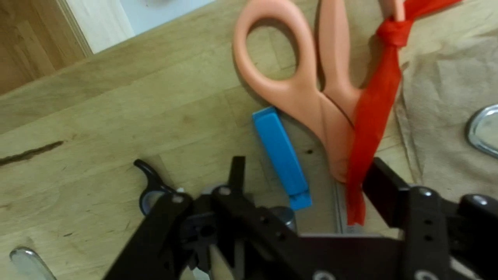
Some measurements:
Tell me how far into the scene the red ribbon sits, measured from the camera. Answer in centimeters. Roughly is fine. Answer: About 15 cm.
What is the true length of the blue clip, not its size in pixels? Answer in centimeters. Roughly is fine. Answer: About 7 cm.
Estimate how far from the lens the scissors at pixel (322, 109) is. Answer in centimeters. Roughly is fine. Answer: About 15 cm.
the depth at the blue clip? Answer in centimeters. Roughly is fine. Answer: About 16 cm.
